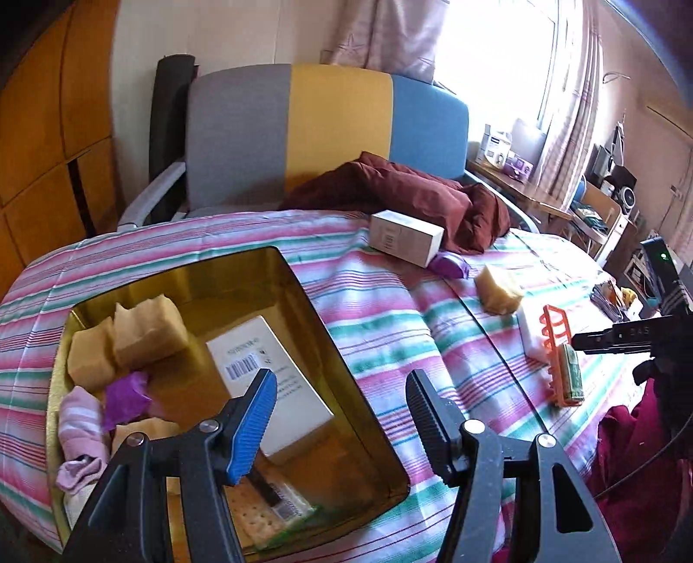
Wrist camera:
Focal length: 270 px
(1) Tell me which of pixel (130, 415) and the gold tin @ (278, 286) sits nearer to the lens. Use a full sentence.
Solution: Pixel (130, 415) and the gold tin @ (278, 286) differ in depth, and the closer of them is pixel (130, 415).
(2) How far does the white carton @ (294, 409) lie from the point of view of this shot in centimeters? Use a full sentence.
Solution: As far as I can tell, the white carton @ (294, 409) is 15.4 cm from the camera.
(3) How far from the camera would you say pixel (306, 413) is in centimeters? Use a full sentence.
Solution: Pixel (306, 413) sits 15.3 cm from the camera.
(4) Answer this for the image: pixel (432, 314) closer to the camera than pixel (434, 161)? (Y/N)
Solution: Y
(5) Please estimate how far the white carton @ (294, 409) lies from pixel (465, 237). Measure in centimeters. Use a full sentence.
Solution: The 3D distance between the white carton @ (294, 409) and pixel (465, 237) comes to 43.0 cm.
